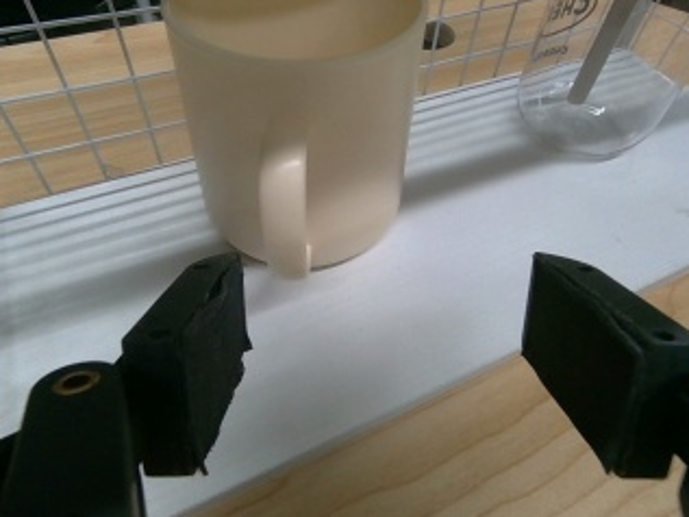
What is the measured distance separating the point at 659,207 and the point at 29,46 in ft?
1.29

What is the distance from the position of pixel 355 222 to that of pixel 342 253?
16 millimetres

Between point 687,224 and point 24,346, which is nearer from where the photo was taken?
point 24,346

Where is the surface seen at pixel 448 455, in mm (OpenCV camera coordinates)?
(37, 70, 167)

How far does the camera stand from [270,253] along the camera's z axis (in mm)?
132

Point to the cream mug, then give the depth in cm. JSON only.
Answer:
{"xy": [298, 129], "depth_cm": 12.1}

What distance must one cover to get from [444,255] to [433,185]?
0.137 ft

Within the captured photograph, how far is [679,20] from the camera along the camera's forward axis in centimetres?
18.5

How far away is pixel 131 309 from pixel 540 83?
0.706 feet

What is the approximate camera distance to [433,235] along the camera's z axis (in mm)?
207

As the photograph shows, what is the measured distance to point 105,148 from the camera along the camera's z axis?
25.3cm

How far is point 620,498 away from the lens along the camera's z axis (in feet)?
0.53

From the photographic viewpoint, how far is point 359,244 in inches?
7.52

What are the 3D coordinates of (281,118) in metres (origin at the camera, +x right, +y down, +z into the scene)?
(-0.018, -0.039, 0.132)

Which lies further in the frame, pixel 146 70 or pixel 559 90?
pixel 146 70

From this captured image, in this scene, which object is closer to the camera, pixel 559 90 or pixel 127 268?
pixel 127 268

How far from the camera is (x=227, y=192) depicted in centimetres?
16.4

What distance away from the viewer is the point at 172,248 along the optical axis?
19.6 cm
